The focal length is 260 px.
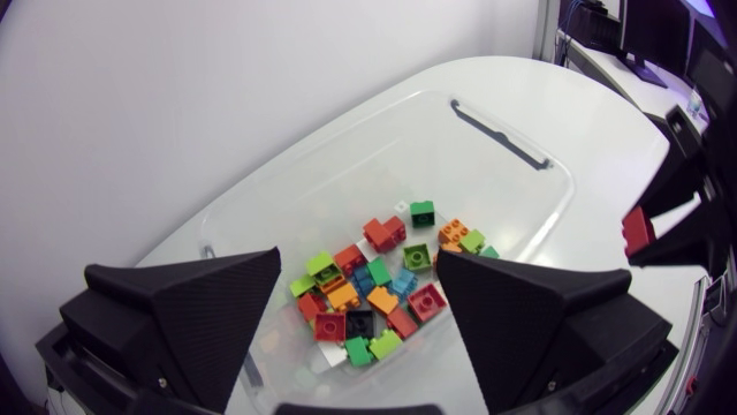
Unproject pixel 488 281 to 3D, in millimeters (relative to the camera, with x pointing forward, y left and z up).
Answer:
(67, -39, -28)

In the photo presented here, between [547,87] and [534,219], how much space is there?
566 millimetres

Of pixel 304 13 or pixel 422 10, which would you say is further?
pixel 422 10

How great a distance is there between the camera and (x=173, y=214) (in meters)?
0.431

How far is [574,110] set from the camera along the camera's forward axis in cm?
46.0

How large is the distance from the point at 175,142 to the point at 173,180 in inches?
3.02

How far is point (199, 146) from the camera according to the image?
0.406m

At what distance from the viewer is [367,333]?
0.252 metres

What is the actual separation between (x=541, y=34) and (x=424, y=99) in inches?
29.01

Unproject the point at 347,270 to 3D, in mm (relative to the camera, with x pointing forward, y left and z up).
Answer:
(304, 13, -99)

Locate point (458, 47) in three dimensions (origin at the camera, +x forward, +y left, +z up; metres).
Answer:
(0.705, -0.324, 0.448)

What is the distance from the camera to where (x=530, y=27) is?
94.1 centimetres

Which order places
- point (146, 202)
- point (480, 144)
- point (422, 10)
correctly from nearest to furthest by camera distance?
point (480, 144) → point (146, 202) → point (422, 10)

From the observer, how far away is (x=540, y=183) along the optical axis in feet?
0.625

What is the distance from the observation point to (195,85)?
0.342m

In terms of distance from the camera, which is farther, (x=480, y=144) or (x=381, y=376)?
(x=480, y=144)

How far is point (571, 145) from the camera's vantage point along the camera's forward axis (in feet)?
1.297

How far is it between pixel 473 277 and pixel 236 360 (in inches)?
3.20

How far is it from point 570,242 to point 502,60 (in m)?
0.607

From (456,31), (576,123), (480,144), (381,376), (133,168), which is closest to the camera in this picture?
(381,376)

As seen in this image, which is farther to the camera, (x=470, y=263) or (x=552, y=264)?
(x=552, y=264)

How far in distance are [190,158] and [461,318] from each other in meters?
0.481

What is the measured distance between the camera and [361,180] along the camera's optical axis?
10.86 inches
